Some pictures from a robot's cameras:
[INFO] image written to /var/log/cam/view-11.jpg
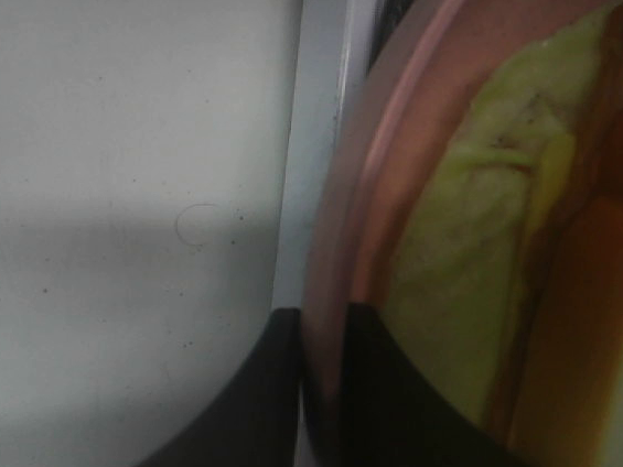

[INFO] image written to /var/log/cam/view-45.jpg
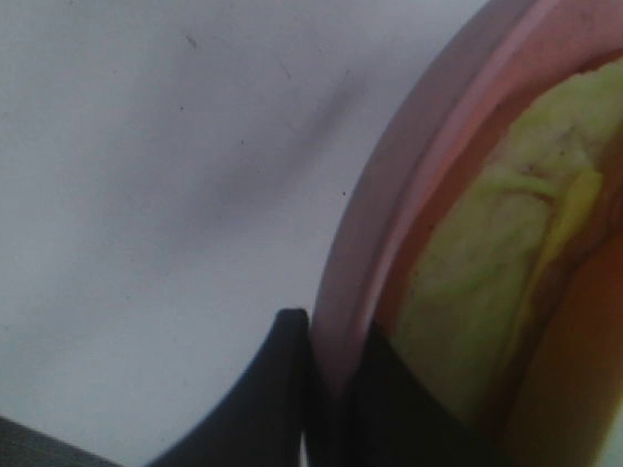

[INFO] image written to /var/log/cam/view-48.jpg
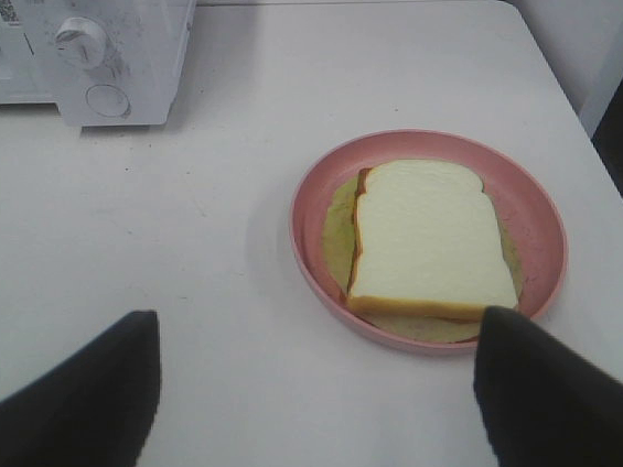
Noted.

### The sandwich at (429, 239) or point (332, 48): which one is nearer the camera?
The sandwich at (429, 239)

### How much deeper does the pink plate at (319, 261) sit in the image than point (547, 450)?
About 32.6 centimetres

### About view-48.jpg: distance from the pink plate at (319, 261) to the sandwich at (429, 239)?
About 8.6 centimetres

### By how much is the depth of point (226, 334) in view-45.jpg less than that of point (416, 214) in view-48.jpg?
13.7 centimetres

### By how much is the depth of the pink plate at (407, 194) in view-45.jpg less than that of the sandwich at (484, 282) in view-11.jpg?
4.6 centimetres

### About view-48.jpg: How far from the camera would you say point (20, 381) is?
About 37.7 centimetres

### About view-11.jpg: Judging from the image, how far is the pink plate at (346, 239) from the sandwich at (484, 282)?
About 4.5 centimetres

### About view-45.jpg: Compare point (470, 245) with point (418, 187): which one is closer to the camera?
Point (418, 187)

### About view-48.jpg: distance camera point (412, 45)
About 62.3 centimetres

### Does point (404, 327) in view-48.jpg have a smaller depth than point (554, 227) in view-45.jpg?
No

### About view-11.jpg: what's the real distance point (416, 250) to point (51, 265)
About 10.2 centimetres

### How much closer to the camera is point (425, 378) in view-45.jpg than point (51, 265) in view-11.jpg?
4.1 centimetres

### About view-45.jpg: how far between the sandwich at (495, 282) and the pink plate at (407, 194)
About 4.2 centimetres

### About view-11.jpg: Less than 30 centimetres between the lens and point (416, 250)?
Yes

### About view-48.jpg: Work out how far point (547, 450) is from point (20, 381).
About 37.2 centimetres

